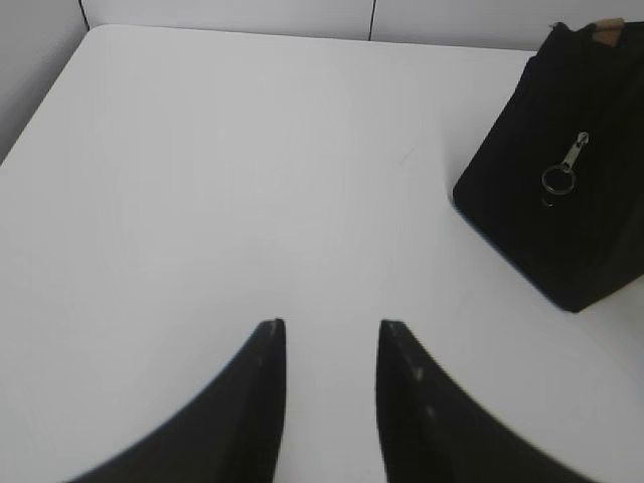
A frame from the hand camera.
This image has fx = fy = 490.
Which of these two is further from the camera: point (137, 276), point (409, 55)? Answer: Point (409, 55)
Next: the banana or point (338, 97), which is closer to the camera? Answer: No banana in this image
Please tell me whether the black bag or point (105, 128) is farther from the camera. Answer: Point (105, 128)
